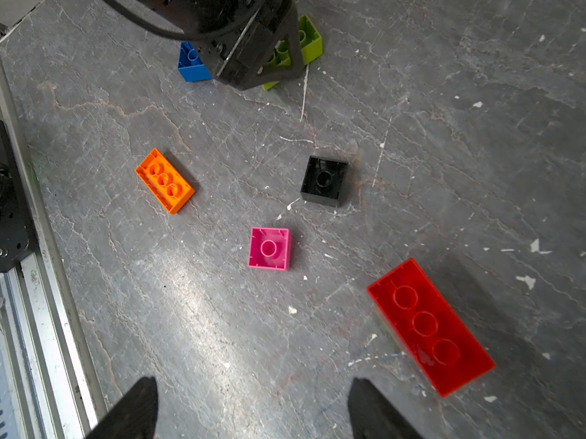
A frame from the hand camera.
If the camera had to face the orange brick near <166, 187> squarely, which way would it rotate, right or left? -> Left.
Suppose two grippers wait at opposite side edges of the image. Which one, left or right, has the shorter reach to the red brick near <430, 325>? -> Right.
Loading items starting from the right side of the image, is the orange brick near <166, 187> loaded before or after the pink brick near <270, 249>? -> After.
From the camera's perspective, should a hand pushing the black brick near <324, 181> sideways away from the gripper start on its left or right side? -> Left.
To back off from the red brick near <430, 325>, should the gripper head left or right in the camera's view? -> Left.
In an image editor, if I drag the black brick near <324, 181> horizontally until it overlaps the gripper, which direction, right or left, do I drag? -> Left.
